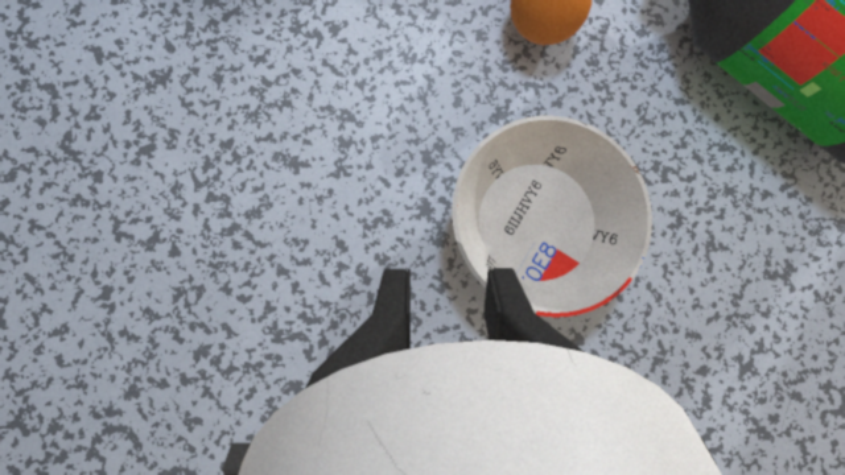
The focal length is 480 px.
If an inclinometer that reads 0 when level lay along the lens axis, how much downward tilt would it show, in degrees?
~82 degrees

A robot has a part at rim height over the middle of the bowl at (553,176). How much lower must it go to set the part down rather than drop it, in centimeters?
~2.4 centimeters

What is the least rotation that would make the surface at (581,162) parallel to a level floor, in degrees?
~58 degrees

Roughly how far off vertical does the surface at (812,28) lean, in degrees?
~47 degrees

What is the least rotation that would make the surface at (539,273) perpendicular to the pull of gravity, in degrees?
~2 degrees

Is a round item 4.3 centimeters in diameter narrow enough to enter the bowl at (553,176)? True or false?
true

